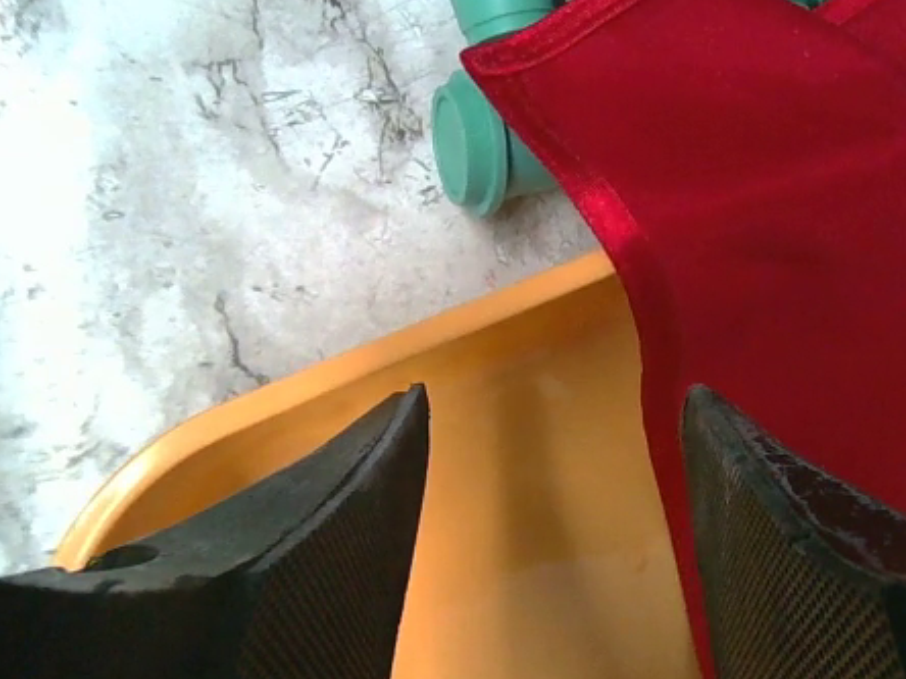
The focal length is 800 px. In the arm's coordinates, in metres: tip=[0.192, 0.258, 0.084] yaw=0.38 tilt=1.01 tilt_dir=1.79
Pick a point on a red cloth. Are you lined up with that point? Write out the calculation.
Red cloth: at (904, 215)
Going straight down, the gripper lands at: (484, 417)
Error right in the picture ≈ 0.086 m
Error up in the picture ≈ 0.045 m
Picture right, in the arm's axes = (cos(yaw), sin(yaw)) = (cos(0.38), sin(0.38)) = (0.929, 0.371)
Picture up, in the arm's axes = (-sin(yaw), cos(yaw)) = (-0.371, 0.929)
Move = error right × picture right + error up × picture up = 0.086 × (0.929, 0.371) + 0.045 × (-0.371, 0.929) = (0.063, 0.074) m
Target = tip + move = (0.192, 0.258) + (0.063, 0.074) = (0.255, 0.332) m
Distance to move = √(0.063² + 0.074²) = 0.097 m
Lined up (within 0.02 m)? 0.097 ≥ 0.02, so no
